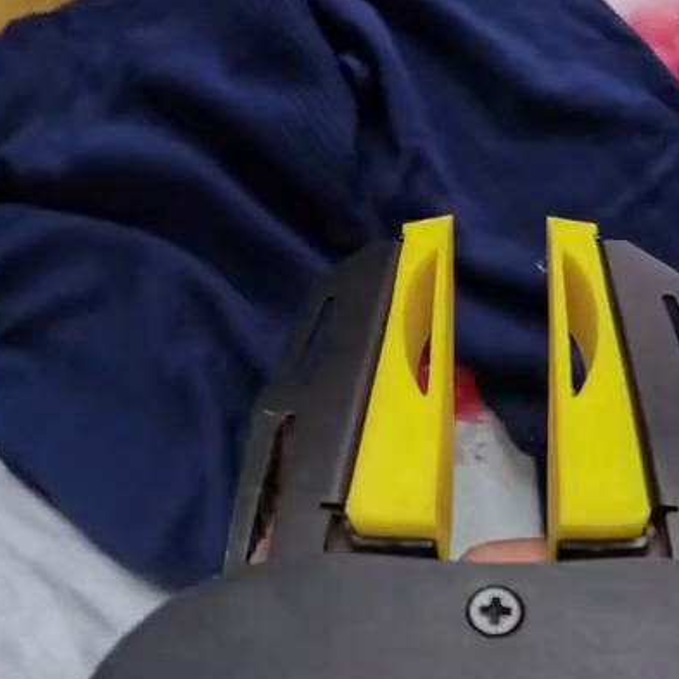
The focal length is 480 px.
Am I right that the spot at 612,12 is closer to the camera than the spot at 425,446, or not? Yes or no?
=> no
Please compare the spot at 382,448 and the spot at 638,68 and say which is nearer to the camera.
=> the spot at 382,448
Quick one: depth of the spot at 289,586?
=> 2.2 in
